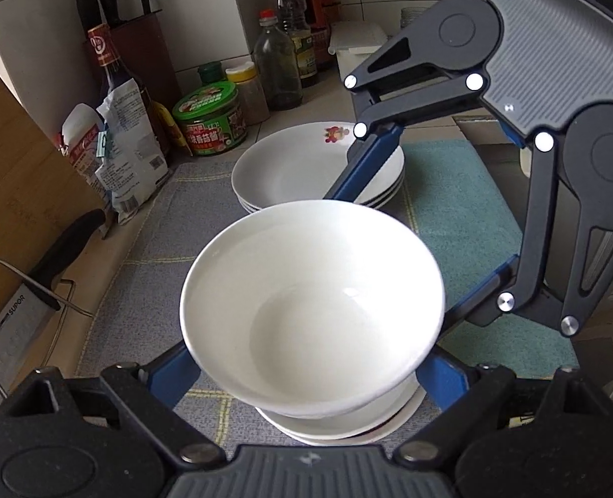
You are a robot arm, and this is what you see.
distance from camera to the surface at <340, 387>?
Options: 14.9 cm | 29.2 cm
14.9 cm
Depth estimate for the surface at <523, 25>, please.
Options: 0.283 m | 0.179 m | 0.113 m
0.113 m
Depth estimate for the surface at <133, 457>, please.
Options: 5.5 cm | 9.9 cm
5.5 cm
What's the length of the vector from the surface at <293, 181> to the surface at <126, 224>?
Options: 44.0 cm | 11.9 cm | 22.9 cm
22.9 cm
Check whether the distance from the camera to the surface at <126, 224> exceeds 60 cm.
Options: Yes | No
No
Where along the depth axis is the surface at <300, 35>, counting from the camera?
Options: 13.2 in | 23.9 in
23.9 in
